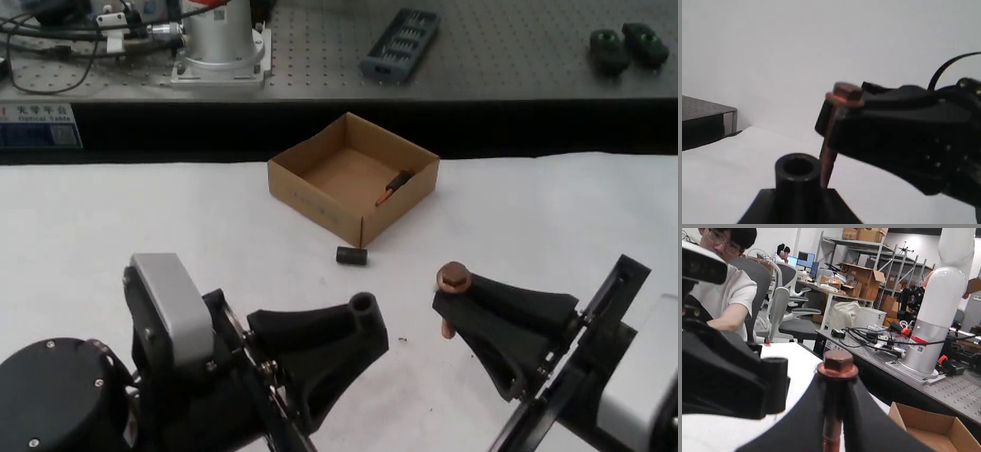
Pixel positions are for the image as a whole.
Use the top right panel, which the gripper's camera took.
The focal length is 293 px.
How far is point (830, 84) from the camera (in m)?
0.719
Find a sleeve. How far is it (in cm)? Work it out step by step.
Position in the image: (797, 200)
Opposite edges: (774, 199), (820, 199)
Size in the image = 820 - 774 = 46 px
Real size ≈ 1.7 cm
Depth = focal length * real size / size in the image = 293 * 1.7 / 46 = 10.8 cm
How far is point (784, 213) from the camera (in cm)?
10.9
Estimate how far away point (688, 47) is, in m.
0.873
